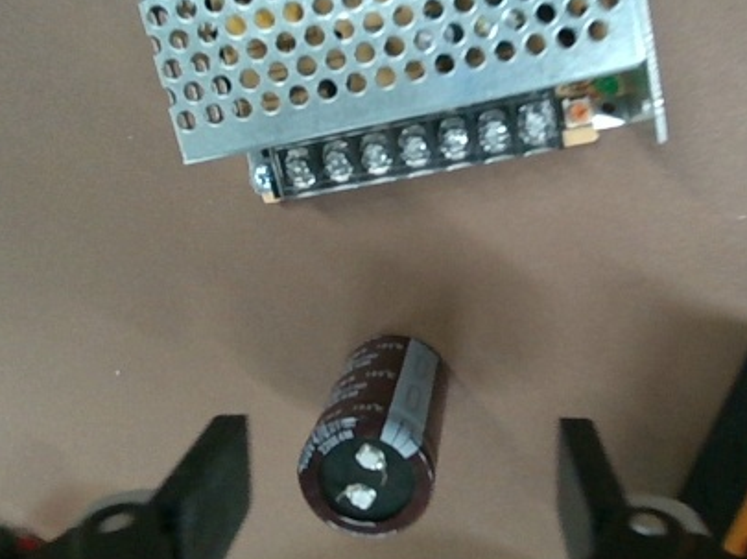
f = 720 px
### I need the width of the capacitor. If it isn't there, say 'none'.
About 2.6cm.

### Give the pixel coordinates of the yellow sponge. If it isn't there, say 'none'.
none

